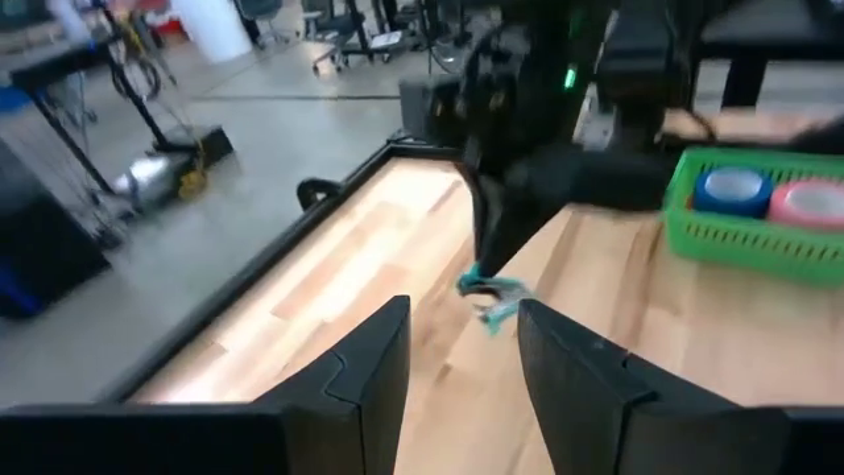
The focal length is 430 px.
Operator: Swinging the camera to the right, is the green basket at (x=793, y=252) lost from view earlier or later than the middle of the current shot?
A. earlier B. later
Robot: B.
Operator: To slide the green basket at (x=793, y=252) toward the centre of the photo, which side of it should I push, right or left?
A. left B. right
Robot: B.
